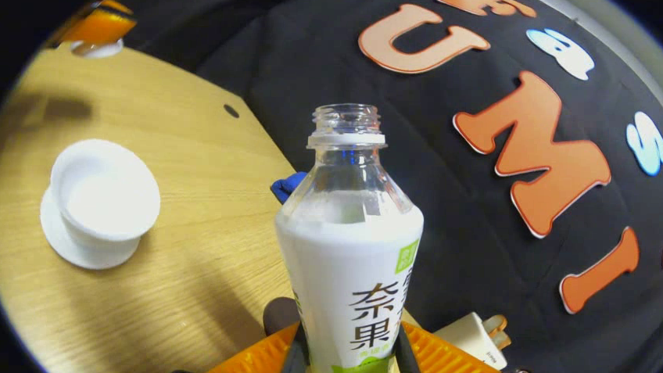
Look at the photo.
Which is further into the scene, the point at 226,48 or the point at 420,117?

the point at 226,48

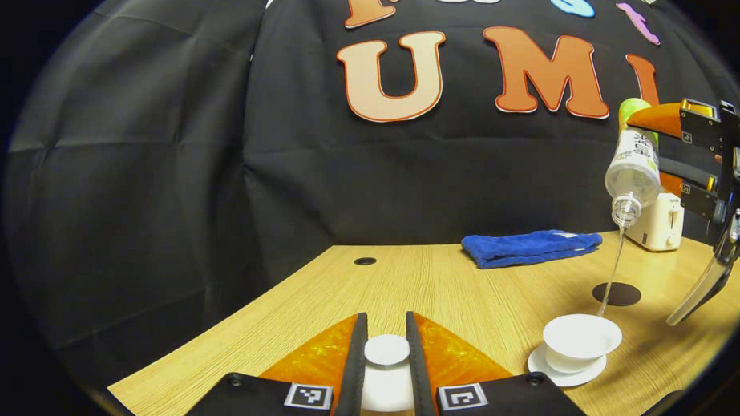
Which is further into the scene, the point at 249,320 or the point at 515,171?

the point at 515,171

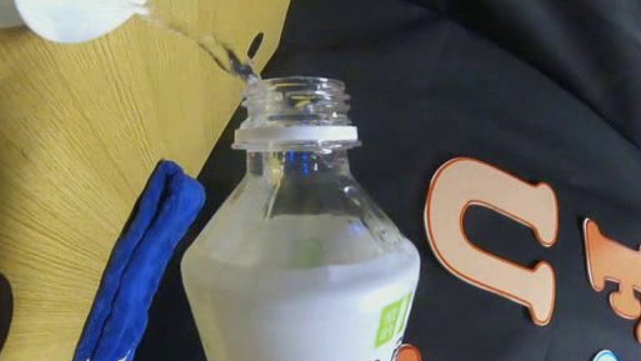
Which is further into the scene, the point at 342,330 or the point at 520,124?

the point at 520,124

